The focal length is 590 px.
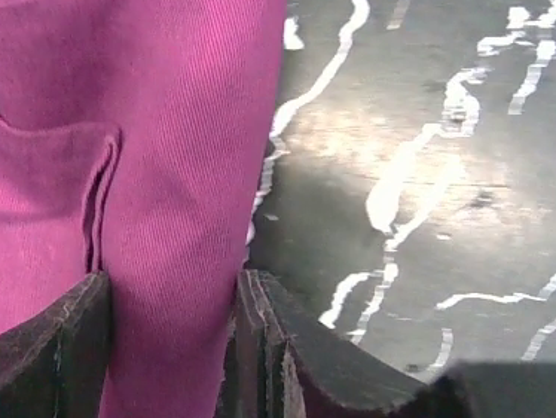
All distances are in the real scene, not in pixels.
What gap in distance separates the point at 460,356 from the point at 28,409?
0.541 feet

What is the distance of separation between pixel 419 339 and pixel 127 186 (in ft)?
0.397

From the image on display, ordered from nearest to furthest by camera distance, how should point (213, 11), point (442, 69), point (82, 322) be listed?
1. point (82, 322)
2. point (213, 11)
3. point (442, 69)

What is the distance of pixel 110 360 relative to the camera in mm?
138

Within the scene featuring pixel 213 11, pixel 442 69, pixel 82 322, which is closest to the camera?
pixel 82 322

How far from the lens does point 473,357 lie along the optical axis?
20.6 cm

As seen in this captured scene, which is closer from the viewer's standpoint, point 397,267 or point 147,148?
point 147,148

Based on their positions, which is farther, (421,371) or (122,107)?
(421,371)

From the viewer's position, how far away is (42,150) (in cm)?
14.8

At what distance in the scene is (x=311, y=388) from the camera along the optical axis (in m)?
0.072

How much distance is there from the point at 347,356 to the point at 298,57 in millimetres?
136

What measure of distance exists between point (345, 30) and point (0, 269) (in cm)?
13.5

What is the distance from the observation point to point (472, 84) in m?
0.202

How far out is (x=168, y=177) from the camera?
0.130 meters

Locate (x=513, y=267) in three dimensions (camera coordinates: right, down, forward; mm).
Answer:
(77, 19, 204)

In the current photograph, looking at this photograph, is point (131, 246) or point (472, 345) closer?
point (131, 246)

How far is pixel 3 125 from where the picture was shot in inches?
5.91

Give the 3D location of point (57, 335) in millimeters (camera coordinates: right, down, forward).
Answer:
(-36, 21, 93)

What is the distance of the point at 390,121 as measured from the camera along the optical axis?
20.4 cm

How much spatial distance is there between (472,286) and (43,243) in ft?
0.456

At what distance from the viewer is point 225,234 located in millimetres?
137

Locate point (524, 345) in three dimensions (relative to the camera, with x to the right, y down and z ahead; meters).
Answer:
(0.081, 0.046, 0.205)
